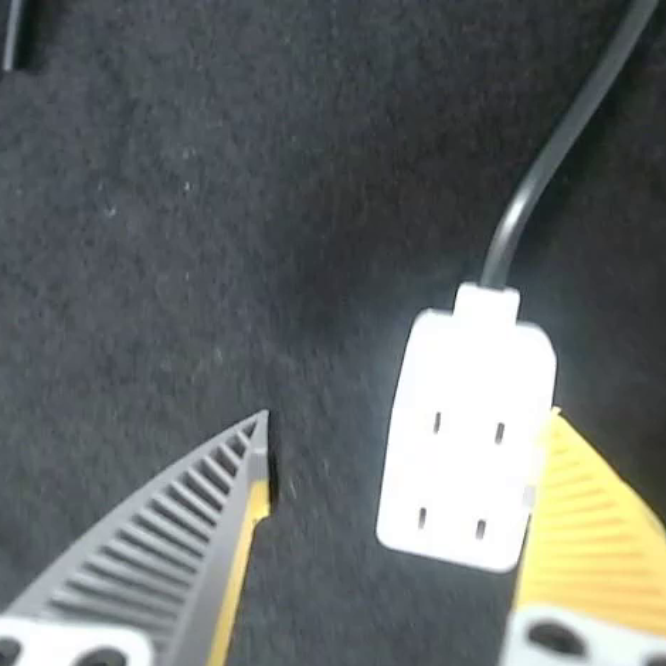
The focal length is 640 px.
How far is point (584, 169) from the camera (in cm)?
12.9
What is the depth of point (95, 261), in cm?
13.9
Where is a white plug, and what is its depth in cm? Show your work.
Location: (473, 397)
Opposite edges: (446, 560), (492, 290)
Span in the image = √((492 - 446)² + (560 - 290)²) = 274 px
Actual span ≈ 5.1 cm
Distance from the camera = focal length · actual span / span in the image = 640 · 5.1 / 274 = 11.9 cm
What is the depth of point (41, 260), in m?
0.140
